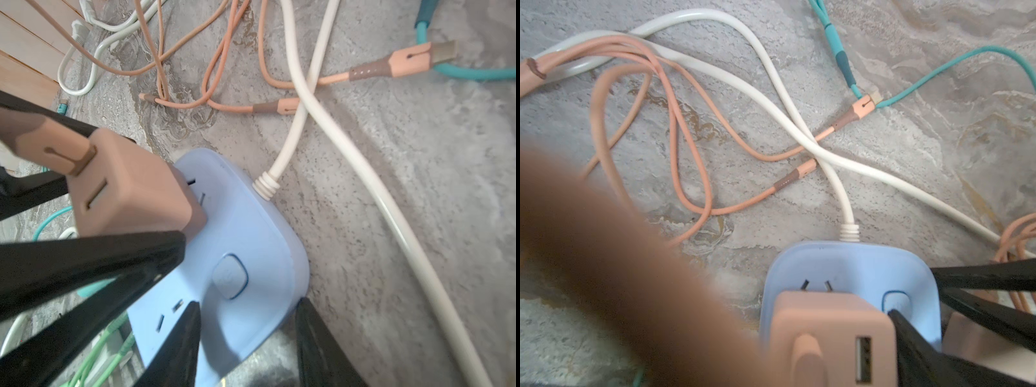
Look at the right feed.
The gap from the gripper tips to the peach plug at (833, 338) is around 3.0 cm.
